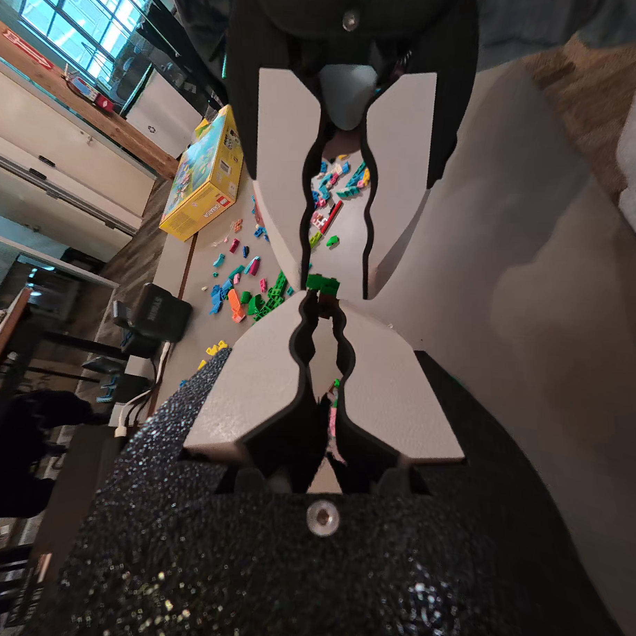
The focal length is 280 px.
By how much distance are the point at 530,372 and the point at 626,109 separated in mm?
1227

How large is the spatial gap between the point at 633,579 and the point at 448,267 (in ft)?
0.661

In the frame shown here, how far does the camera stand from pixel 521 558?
0.150 ft

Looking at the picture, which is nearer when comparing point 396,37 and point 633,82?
point 396,37

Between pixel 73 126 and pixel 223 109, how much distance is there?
197.71 inches

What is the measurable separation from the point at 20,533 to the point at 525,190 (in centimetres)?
401.7

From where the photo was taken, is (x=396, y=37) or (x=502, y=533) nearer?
(x=502, y=533)

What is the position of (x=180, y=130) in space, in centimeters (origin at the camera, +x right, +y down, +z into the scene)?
(-185.9, -252.4, 384.9)

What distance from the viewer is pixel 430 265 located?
0.819 ft

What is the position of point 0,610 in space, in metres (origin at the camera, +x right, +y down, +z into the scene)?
(-1.381, 1.276, 1.196)

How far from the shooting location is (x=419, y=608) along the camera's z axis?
39 mm

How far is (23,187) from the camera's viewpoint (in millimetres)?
3431

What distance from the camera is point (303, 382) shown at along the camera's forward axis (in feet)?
0.264

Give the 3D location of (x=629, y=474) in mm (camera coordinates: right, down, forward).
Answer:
(156, 78, 137)

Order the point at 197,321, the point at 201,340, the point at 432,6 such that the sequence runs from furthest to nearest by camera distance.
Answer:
the point at 197,321
the point at 201,340
the point at 432,6

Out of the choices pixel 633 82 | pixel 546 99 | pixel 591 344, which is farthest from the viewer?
pixel 633 82

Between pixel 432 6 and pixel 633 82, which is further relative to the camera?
pixel 633 82

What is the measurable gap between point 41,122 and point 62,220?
1.168 metres

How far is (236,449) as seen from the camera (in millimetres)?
63

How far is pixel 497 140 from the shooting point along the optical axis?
256 millimetres

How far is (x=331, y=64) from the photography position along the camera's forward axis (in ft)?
0.400

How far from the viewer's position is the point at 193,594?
0.040 metres

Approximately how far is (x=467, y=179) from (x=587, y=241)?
0.114m
